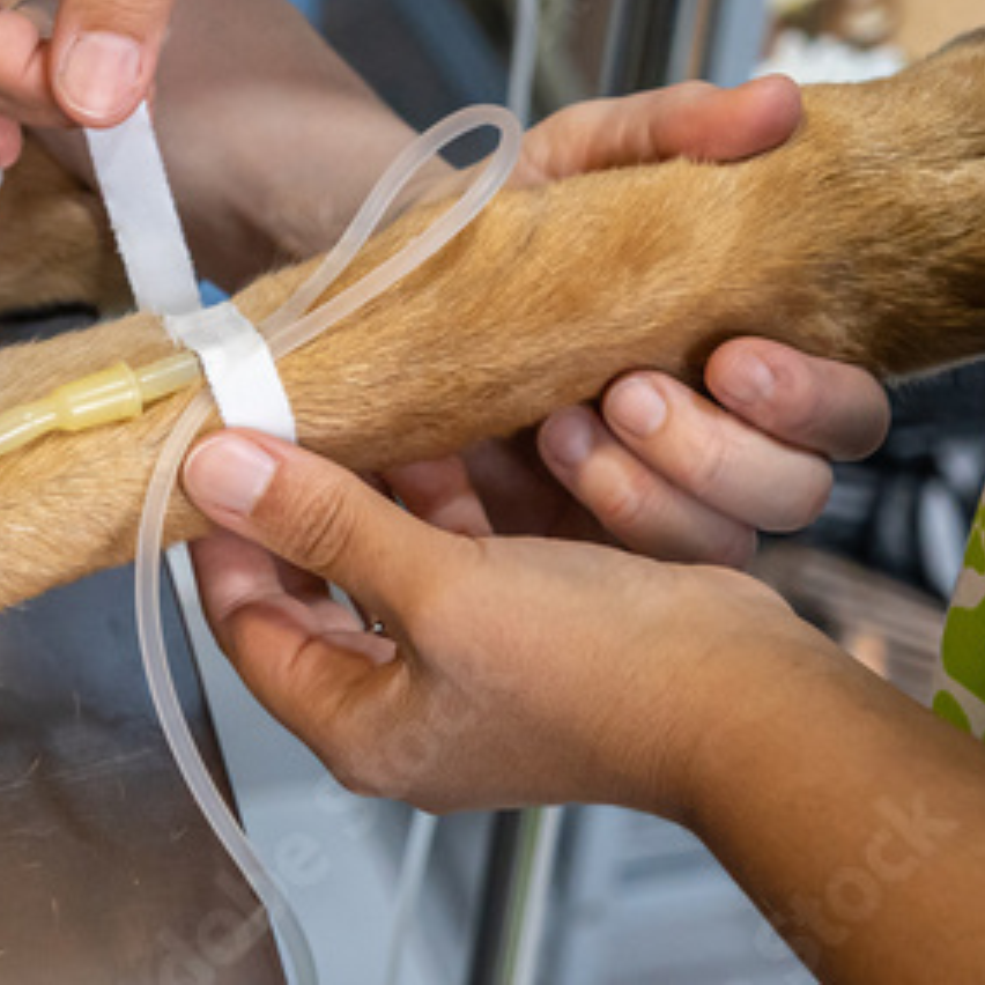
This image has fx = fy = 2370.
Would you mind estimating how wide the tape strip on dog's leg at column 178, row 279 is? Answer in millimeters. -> 11
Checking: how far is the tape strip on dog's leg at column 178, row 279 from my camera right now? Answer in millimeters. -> 439
